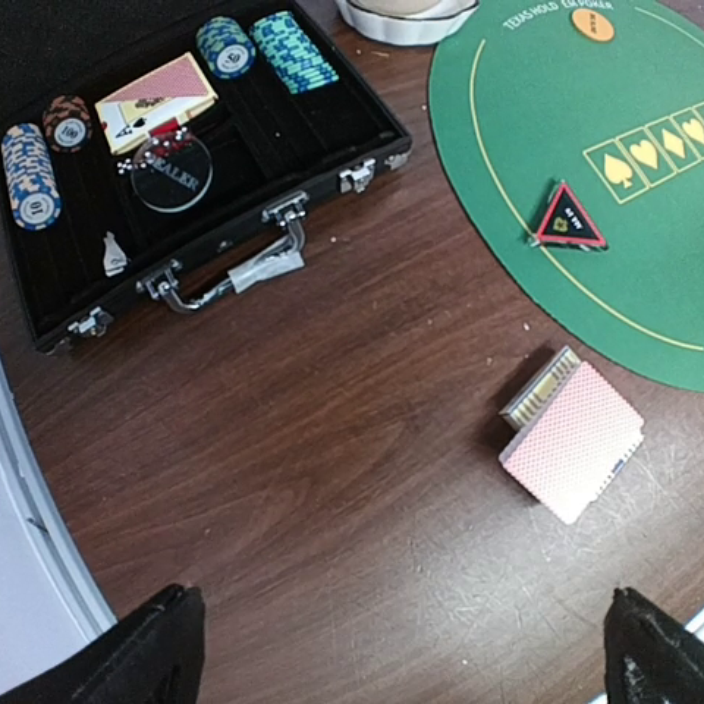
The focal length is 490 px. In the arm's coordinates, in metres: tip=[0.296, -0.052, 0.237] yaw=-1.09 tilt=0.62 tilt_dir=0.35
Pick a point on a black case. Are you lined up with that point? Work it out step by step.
Black case: pixel (289, 153)
Going straight down, the gripper lands at: (368, 511)
Error right in the image ≈ -0.063 m
Error up in the image ≈ 0.248 m
Image right, in the arm's axes = (cos(yaw), sin(yaw)) = (cos(-1.09), sin(-1.09)) = (0.462, -0.887)
Image up, in the arm's axes = (-sin(yaw), cos(yaw)) = (0.887, 0.462)
Move = error right × image right + error up × image up = -0.063 × (0.462, -0.887) + 0.248 × (0.887, 0.462) = (0.191, 0.170) m
Goal = tip + move = (0.296, -0.052) + (0.191, 0.170) = (0.487, 0.118) m
Distance to move = √(0.191² + 0.170²) = 0.256 m
Lined up (within 0.02 m)? 0.256 ≥ 0.02, so no
